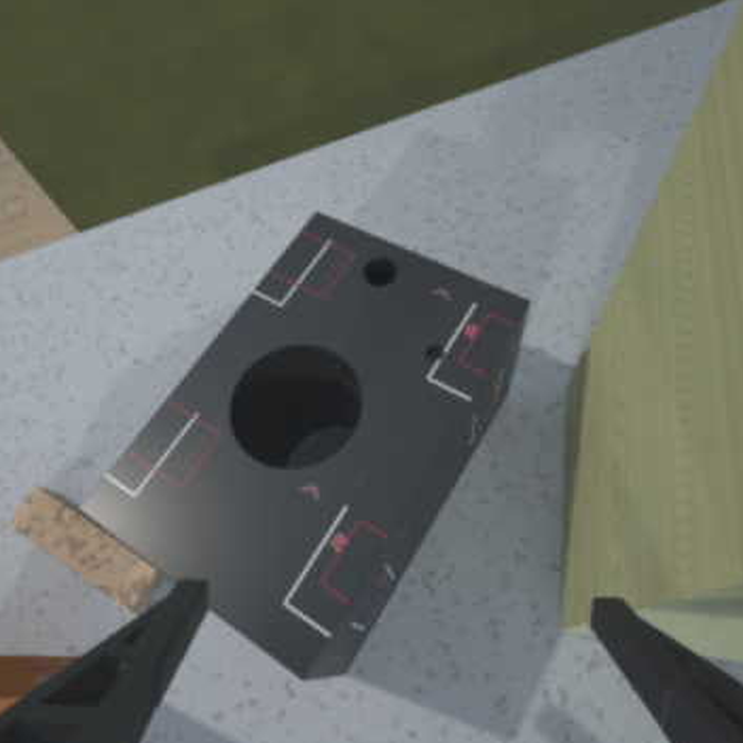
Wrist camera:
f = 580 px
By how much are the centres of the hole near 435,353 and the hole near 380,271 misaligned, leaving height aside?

~4 cm

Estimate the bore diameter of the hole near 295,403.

~4 cm

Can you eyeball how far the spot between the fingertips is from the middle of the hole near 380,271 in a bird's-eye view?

~11 cm

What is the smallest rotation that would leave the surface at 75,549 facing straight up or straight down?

~0 degrees

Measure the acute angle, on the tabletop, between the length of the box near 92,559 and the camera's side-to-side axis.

~30 degrees

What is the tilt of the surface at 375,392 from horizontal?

~0 degrees

